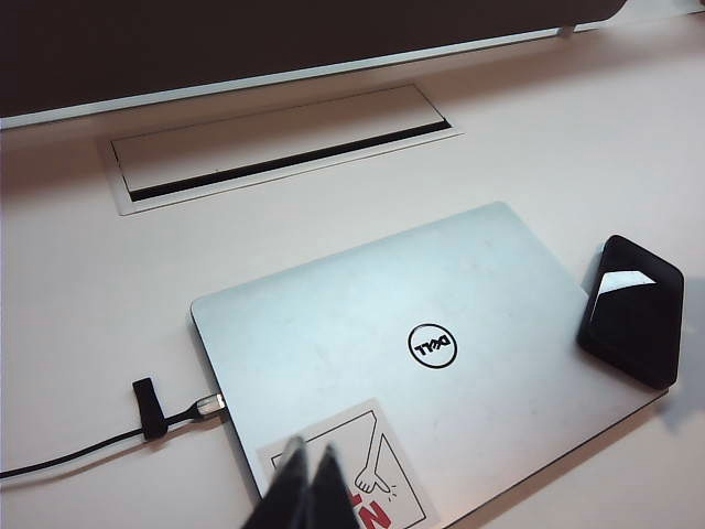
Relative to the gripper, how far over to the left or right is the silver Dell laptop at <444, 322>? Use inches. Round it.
Just about 3in right.
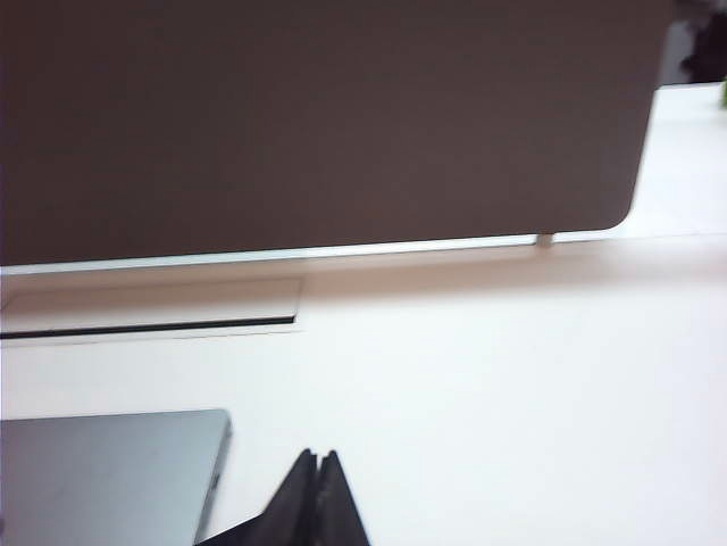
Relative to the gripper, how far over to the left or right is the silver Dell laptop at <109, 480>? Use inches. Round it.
Just about 8in left.
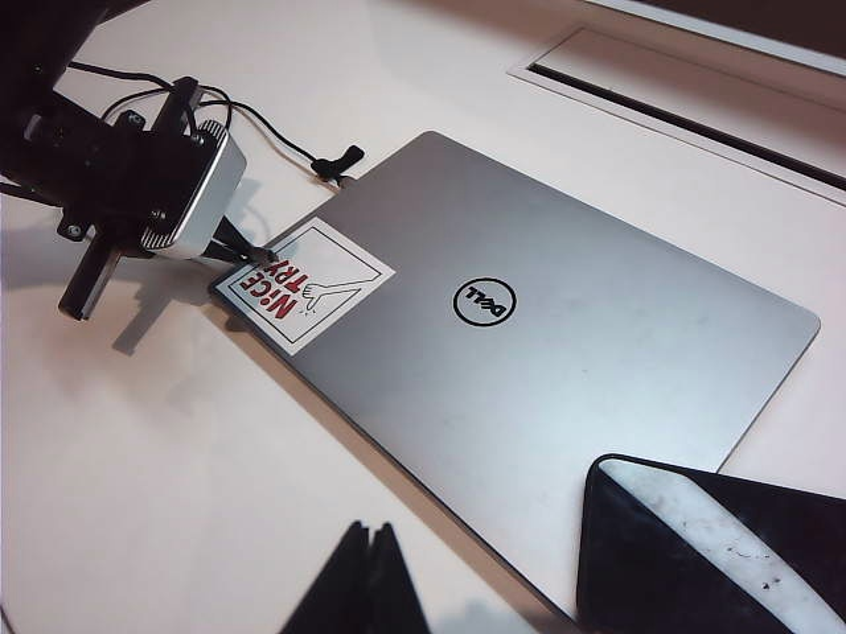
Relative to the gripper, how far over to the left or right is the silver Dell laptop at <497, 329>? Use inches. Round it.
Just about 2in right.
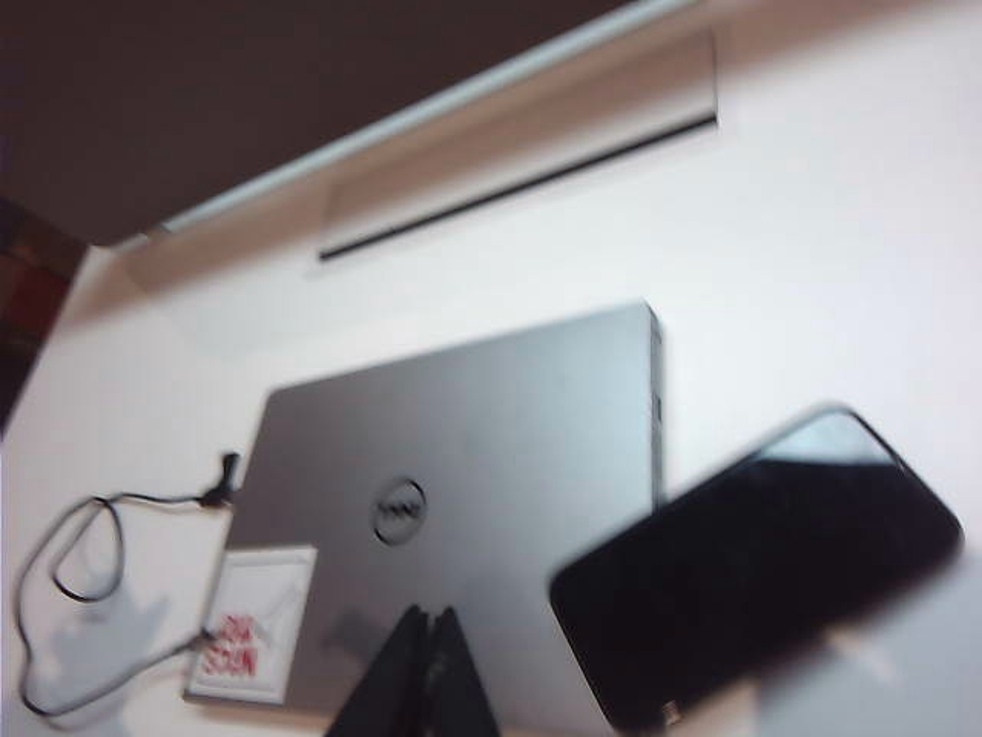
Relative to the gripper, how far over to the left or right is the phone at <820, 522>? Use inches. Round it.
Just about 6in right.
